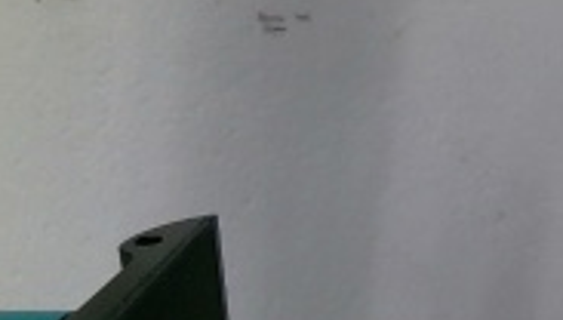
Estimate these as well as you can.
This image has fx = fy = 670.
Query: Report the depth value at the point at <115, 229>. Tell me briefly.
Result: I'd estimate 22.6cm.
Query: Estimate the true distance between the point at <115, 229> and the point at <309, 189>. Tell me briefly.
Result: Just about 6.4cm.
Query: Report the depth value at the point at <269, 312>. Tell me briefly.
Result: About 21.2cm.
Query: What distance separates the point at <256, 266> from the point at <53, 143>? Tell me briefly.
Result: About 7.5cm, straight-line.
Query: distance camera the point at <256, 266>
Tell me briefly.
Result: 21.3cm, roughly.
Query: From this vantage point, how far off is the point at <53, 143>? Tell me briefly.
Result: The camera is 23.2cm from the point at <53, 143>.
Query: From where this photo was taken, how far away is the point at <401, 4>? Tell me briefly.
Result: Somewhere near 20.3cm.
